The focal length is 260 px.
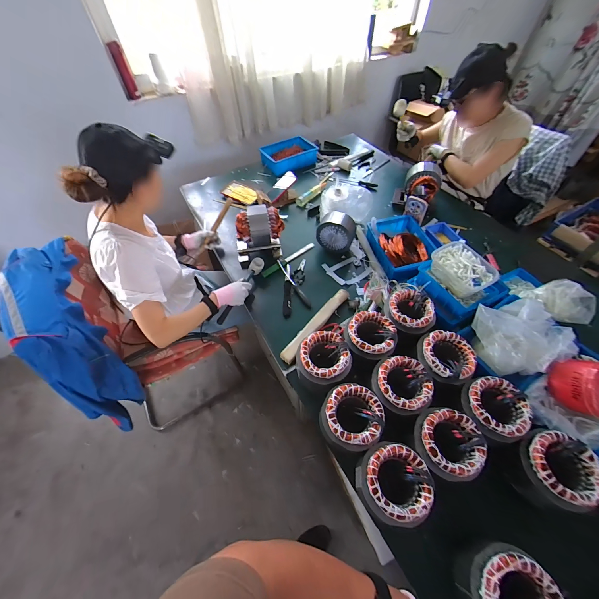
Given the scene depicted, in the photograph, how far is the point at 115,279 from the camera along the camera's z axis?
2.562 ft

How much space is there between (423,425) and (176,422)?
135.8 centimetres

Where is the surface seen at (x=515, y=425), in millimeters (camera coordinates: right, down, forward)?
(507, 295, 616)

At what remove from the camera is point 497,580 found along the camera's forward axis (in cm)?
46.8

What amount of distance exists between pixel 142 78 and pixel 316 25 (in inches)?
45.82

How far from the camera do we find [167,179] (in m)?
1.763

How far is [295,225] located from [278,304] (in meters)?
0.559

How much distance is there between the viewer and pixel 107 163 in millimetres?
694

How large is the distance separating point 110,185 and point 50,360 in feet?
1.756

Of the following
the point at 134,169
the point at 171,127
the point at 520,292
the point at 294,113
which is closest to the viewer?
the point at 134,169

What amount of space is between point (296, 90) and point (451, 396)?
2.097 meters

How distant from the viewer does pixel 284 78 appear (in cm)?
175.8

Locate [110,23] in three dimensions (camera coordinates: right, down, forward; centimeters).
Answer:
(-93.0, -136.0, 129.5)

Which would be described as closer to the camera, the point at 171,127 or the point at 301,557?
the point at 301,557

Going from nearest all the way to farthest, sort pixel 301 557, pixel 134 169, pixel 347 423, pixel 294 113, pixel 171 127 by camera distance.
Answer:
pixel 301 557
pixel 347 423
pixel 134 169
pixel 171 127
pixel 294 113

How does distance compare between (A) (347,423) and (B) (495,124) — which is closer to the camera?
(A) (347,423)

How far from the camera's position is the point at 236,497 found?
51.01 inches

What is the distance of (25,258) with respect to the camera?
35.70 inches

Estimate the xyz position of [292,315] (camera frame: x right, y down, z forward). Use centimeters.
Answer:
(-2.7, 5.9, 95.8)

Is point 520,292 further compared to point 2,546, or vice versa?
point 2,546

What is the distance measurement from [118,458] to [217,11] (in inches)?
93.10

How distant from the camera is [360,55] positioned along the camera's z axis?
76.01 inches

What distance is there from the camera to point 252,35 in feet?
5.056
